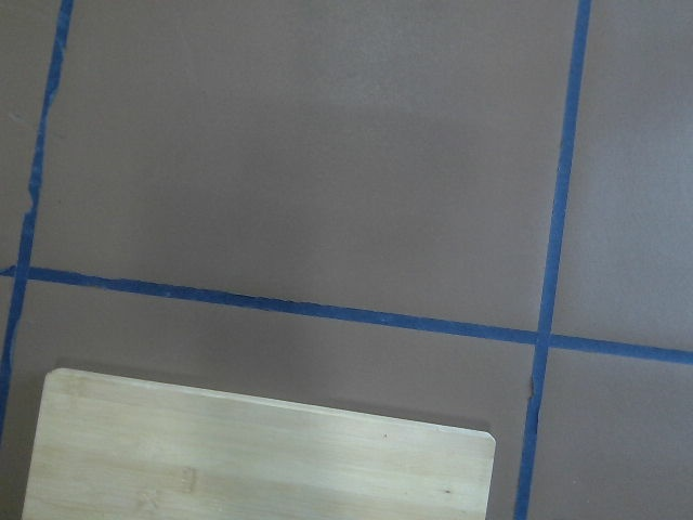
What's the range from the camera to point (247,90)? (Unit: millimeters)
Around 391 millimeters.

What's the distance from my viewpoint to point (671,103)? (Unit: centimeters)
Around 39.4 centimeters.

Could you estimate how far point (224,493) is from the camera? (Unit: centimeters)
Around 36.6 centimeters.

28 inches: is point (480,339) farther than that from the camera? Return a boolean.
False

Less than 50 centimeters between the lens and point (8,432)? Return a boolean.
True

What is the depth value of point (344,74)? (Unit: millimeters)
Around 392 millimeters.

